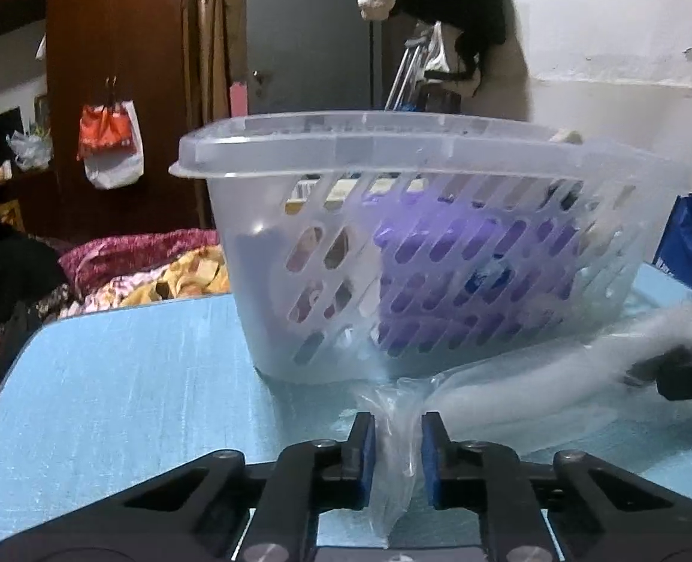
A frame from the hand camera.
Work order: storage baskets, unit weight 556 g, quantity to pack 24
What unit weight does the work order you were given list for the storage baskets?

556 g

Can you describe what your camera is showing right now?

My black gripper is around the end of a clear plastic wrapper on a light blue surface, with a see-through basket holding a purple item and other things just behind it, and a cluttered room beyond.

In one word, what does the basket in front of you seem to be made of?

Plastic

Depth ordering question: the spot at <305, 190> in front of the light blue bench near <115, 388> relative to the camera? Reply YES or NO.

YES

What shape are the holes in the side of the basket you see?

Slanted, elongated slots

Is it more than 4.5 inches from the camera to the translucent slotted plastic basket near <427, 244>? Reply YES or NO.

YES

